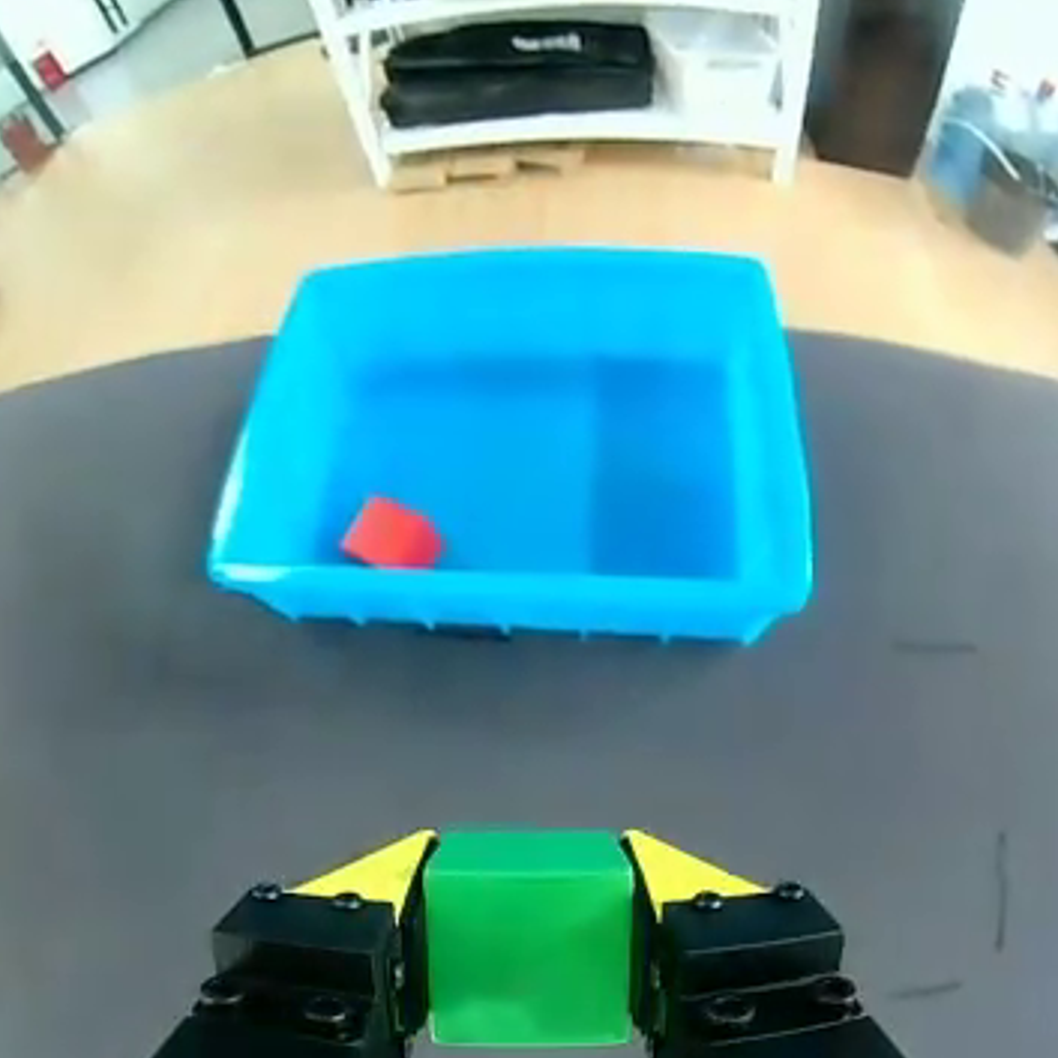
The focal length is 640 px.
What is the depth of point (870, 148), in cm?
126.7
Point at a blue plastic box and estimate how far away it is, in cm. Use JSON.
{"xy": [511, 585], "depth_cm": 21.4}
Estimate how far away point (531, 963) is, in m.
0.09
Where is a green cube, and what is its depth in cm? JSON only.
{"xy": [529, 951], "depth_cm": 9.1}
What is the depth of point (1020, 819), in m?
0.23
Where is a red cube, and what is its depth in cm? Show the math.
Location: (391, 537)
Edge pixels: (355, 520), (435, 560)
Apparent size = sqrt((435 - 355)^2 + (560 - 520)^2) = 89 px
True size ≈ 4.0 cm
Depth = focal length * true size / apparent size = 640 * 4.0 / 89 = 28.8 cm
